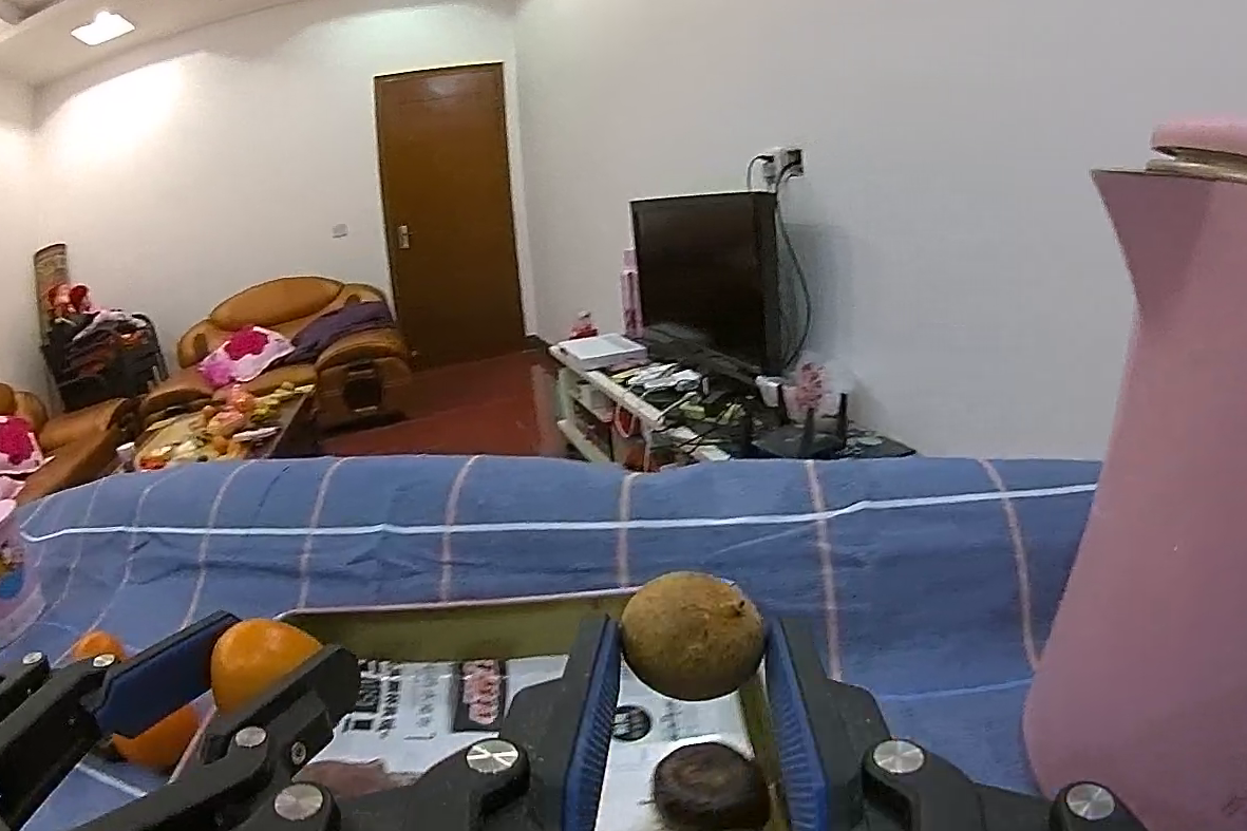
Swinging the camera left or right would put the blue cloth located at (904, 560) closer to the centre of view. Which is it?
right
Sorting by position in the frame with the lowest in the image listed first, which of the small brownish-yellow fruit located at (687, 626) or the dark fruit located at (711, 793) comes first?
the dark fruit
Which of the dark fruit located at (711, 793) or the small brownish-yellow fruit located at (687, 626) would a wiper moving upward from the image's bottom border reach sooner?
the dark fruit
